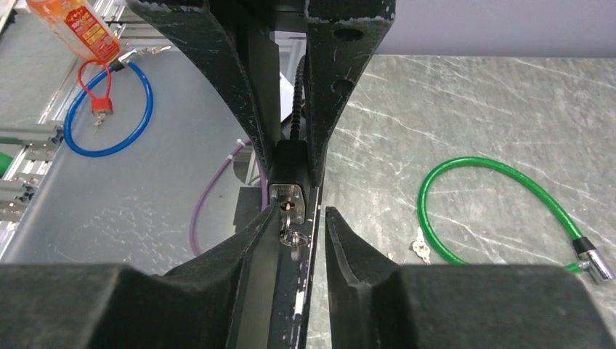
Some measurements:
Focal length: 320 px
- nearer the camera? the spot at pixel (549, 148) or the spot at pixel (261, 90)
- The spot at pixel (261, 90) sits closer.
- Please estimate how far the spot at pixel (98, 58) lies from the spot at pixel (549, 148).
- It comes to 87.2 centimetres.
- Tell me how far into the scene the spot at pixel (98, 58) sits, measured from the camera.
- About 65.4 centimetres.
